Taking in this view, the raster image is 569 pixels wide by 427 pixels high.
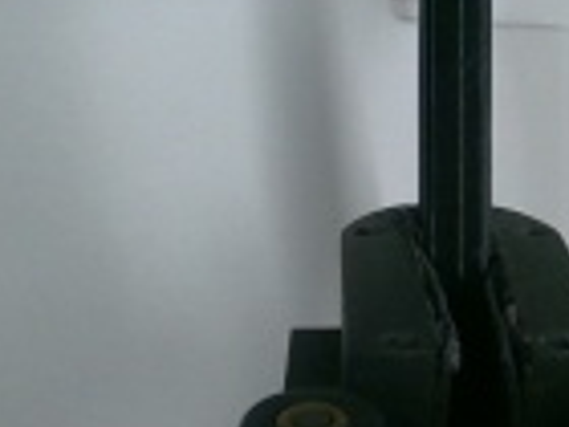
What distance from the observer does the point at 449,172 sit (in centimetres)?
9.0

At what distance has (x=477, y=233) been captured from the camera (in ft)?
0.30

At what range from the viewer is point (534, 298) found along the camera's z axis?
0.270ft

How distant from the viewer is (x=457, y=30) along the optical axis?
0.09 m

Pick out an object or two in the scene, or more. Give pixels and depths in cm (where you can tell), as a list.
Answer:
- lid (79, 156)
- thin black handle (449, 10): 8.8 cm

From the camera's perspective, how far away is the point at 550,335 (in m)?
0.08

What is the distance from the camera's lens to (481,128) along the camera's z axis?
0.293ft

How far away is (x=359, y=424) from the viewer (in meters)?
0.07
